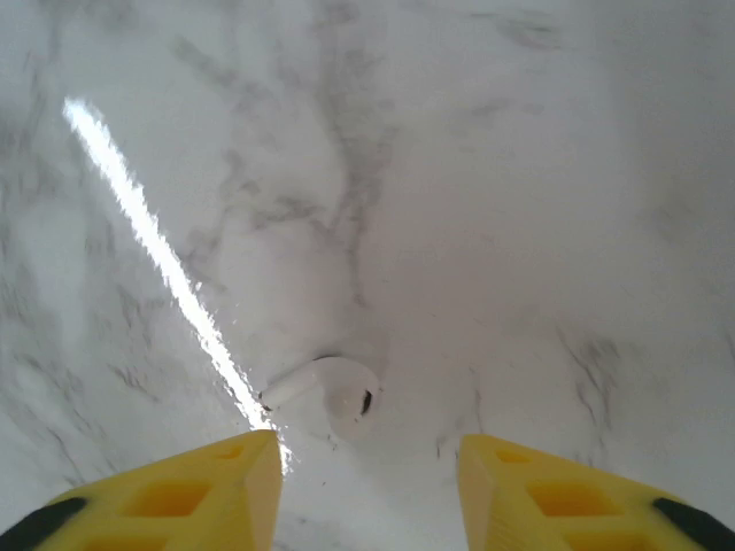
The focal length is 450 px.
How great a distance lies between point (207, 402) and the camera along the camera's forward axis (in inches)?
5.16

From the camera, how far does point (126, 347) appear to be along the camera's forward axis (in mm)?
128

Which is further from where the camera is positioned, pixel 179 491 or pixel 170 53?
pixel 170 53

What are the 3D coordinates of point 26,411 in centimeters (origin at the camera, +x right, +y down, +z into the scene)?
(-10.1, 3.9, 13.3)

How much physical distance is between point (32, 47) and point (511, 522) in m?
0.143

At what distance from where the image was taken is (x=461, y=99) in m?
0.110

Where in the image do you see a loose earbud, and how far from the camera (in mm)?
[333, 394], 130 mm

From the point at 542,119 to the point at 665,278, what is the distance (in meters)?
0.054

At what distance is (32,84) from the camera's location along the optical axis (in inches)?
4.40

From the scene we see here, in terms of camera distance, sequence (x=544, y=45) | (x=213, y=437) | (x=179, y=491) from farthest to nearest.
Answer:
1. (x=213, y=437)
2. (x=544, y=45)
3. (x=179, y=491)

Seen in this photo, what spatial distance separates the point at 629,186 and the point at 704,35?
1.46 inches

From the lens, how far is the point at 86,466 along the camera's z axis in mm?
137

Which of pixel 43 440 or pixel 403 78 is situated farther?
pixel 43 440

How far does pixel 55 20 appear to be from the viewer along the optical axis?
108 millimetres

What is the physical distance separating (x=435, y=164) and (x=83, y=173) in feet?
0.298

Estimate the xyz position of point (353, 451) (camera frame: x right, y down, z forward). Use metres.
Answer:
(-0.004, 0.051, 0.134)

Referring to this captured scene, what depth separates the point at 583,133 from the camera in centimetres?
11.1

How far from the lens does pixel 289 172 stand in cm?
11.5
